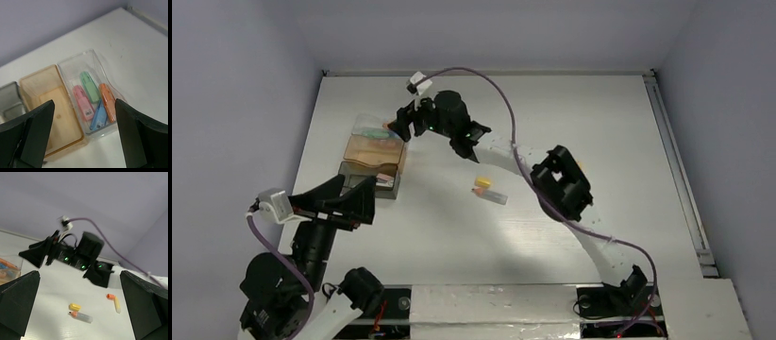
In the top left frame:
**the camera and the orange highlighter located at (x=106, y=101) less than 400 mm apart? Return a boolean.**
True

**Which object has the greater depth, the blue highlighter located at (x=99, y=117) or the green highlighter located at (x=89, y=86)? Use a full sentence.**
Checking the blue highlighter located at (x=99, y=117) against the green highlighter located at (x=89, y=86), the farther from the camera turns out to be the green highlighter.

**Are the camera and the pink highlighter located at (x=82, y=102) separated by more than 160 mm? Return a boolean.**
True

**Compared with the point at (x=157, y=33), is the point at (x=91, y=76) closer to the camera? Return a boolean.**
True

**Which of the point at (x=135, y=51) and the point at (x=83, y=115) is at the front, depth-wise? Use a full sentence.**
Out of the point at (x=135, y=51) and the point at (x=83, y=115), closest to the camera is the point at (x=83, y=115).

